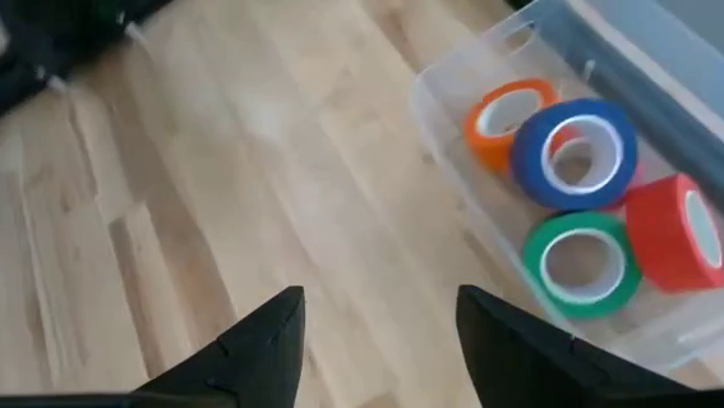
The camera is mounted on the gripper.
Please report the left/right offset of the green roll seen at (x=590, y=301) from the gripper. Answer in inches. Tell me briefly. 5.0 in right, roughly.
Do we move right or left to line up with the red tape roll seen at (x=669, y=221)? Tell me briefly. That's right.
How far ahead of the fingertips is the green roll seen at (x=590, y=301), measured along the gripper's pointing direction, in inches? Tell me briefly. Around 4.2 in to go.
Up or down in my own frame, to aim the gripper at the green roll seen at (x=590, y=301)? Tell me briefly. It's down in the gripper's frame.
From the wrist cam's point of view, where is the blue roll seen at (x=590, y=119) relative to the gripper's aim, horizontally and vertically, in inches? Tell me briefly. Slide 4.8 in right and 1.3 in up.
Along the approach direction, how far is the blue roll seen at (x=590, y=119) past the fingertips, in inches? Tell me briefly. Roughly 5.3 in.
